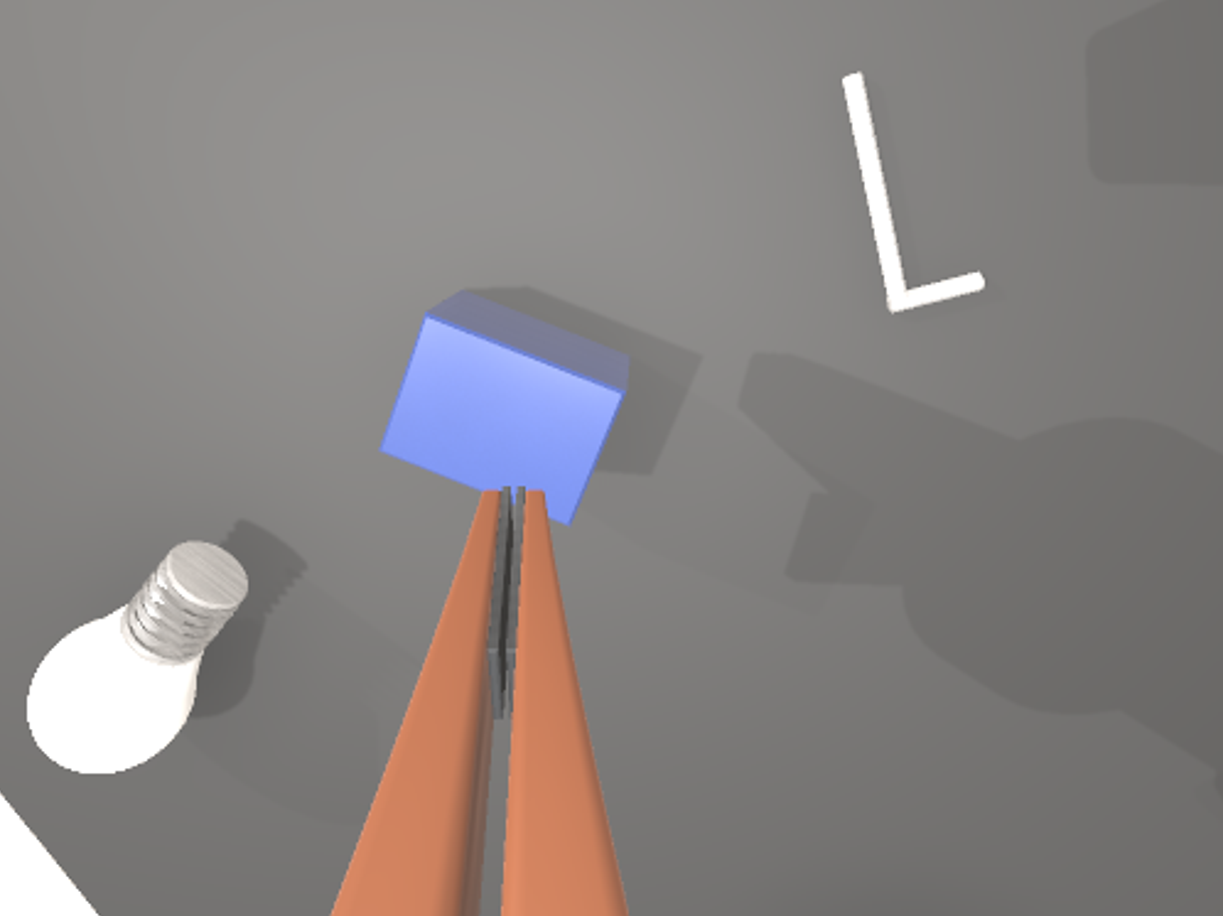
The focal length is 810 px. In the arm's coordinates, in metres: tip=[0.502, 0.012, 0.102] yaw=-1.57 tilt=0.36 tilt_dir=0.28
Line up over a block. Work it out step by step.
Block: at (507, 401)
Spot straight below the gripper: (555, 416)
Gap right in the picture ≈ -0.012 m
Gap up in the picture ≈ 0.003 m
Picture right, in the arm's axes = (cos(yaw), sin(yaw)) = (cos(-1.57), sin(-1.57)) = (0.001, -1.000)
Picture up, in the arm's axes = (-sin(yaw), cos(yaw)) = (1.000, 0.001)
Move = gap right · picture right + gap up · picture up = -0.012 · (0.001, -1.000) + 0.003 · (1.000, 0.001) = (0.003, 0.012) m
Target = tip + move = (0.502, 0.012) + (0.003, 0.012) = (0.505, 0.024) m
Length of the move = √(0.003² + 0.012²) = 0.012 m
Lined up already (within 0.02 m)? 0.012 < 0.02, so yes
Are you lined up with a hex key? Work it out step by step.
Hex key: at (882, 214)
Spot straight below the gripper: (555, 416)
Gap right in the picture ≈ 0.082 m
Gap up in the picture ≈ 0.046 m
Picture right, in the arm's axes = (cos(yaw), sin(yaw)) = (cos(-1.57), sin(-1.57)) = (0.001, -1.000)
Picture up, in the arm's axes = (-sin(yaw), cos(yaw)) = (1.000, 0.001)
Move = gap right · picture right + gap up · picture up = 0.082 · (0.001, -1.000) + 0.046 · (1.000, 0.001) = (0.046, -0.082) m
Target = tip + move = (0.502, 0.012) + (0.046, -0.082) = (0.548, -0.070) m
Length of the move = √(0.046² + (-0.082)²) = 0.094 m
Lined up (within 0.02 m)? 0.094 ≥ 0.02, so no
